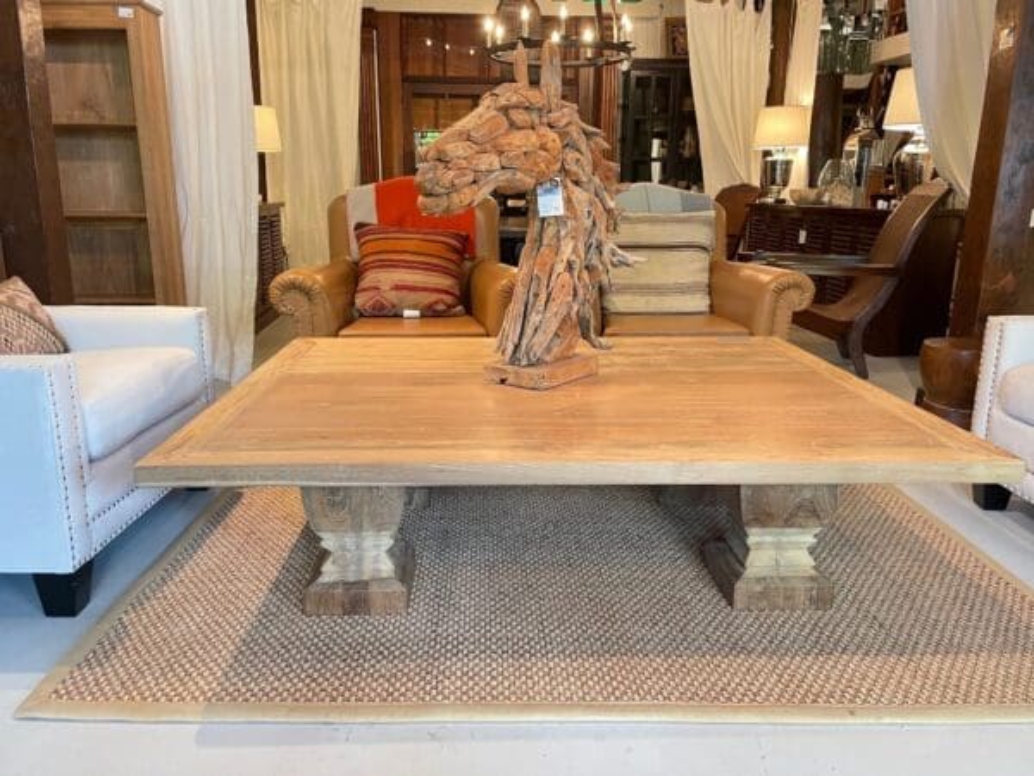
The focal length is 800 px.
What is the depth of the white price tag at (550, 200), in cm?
185.5
